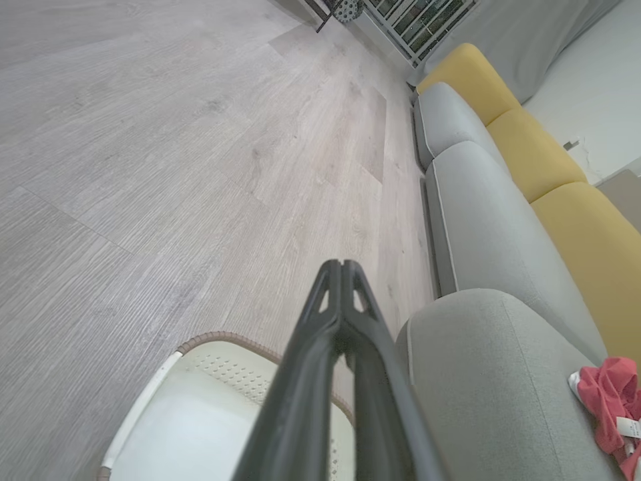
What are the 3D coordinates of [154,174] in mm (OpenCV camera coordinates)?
(-333, -134, 680)

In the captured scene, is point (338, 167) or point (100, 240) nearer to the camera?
point (100, 240)

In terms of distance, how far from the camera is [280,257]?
777mm

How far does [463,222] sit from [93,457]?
121.9 centimetres

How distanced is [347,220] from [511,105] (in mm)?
2463

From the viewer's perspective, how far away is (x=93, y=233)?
54.5 cm

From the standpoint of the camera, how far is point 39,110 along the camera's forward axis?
23.47 inches

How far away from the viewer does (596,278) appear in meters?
1.265

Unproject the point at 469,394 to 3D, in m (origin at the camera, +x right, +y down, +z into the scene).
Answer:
(0.253, 0.263, 0.539)

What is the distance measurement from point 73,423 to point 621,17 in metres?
4.437

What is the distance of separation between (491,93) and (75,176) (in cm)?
296.4

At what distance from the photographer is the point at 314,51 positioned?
1817 mm

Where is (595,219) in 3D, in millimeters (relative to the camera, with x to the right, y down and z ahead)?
(1316, -99, 1429)

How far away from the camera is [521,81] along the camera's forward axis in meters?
3.081

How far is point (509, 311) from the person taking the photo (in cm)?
61.0

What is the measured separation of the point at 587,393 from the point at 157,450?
24.82 inches

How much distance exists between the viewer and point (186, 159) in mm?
756

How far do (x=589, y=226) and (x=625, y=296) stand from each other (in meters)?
0.424

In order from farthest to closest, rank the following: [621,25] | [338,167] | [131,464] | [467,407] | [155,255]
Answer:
[621,25] > [338,167] > [155,255] > [467,407] > [131,464]

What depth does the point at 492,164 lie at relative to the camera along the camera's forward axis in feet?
4.927

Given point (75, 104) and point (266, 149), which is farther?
point (266, 149)

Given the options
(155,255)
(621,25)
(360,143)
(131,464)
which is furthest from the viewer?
(621,25)
